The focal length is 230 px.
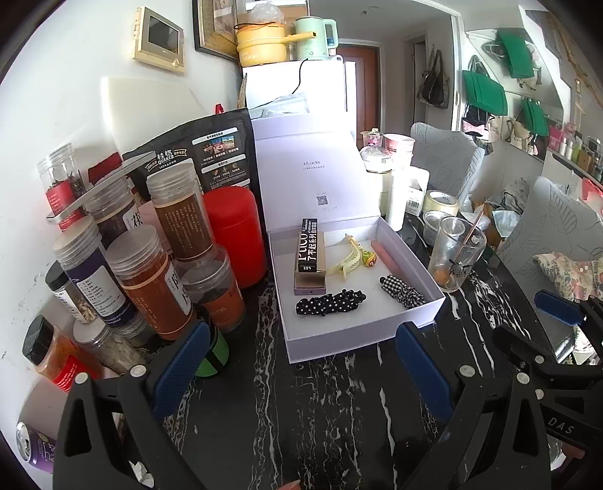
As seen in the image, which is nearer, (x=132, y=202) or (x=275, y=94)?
(x=132, y=202)

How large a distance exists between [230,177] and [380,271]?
1.036 feet

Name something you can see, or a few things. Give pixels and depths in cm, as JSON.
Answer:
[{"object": "black printed carton", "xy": [309, 245], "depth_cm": 33.9}, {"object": "red canister", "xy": [234, 234], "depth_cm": 31.2}, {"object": "gingham clip", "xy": [401, 290], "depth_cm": 32.7}, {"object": "polka-dot hair clip", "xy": [330, 302], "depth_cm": 32.2}, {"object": "pink stick", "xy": [386, 256], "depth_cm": 40.1}, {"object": "pale lavender box", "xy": [362, 339], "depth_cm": 27.5}]

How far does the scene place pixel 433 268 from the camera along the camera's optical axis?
0.340m

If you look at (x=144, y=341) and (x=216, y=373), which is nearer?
(x=144, y=341)

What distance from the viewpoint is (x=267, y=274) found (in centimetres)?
40.8

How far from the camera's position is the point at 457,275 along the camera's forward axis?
30.5 cm

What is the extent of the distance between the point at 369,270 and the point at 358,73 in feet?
12.583

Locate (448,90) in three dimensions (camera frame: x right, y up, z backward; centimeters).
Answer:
(131.2, 145.5, -133.1)

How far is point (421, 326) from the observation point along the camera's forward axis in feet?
0.976

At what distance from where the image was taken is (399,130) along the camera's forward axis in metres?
2.757

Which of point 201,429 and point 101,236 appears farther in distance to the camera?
point 201,429

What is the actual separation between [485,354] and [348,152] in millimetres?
465

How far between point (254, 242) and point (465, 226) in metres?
0.353

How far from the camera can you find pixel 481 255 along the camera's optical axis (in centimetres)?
40.3

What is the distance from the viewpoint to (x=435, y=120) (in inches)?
67.29

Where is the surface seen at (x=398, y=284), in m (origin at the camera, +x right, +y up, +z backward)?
(0.151, -0.045, -0.333)

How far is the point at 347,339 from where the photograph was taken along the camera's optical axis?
0.267m
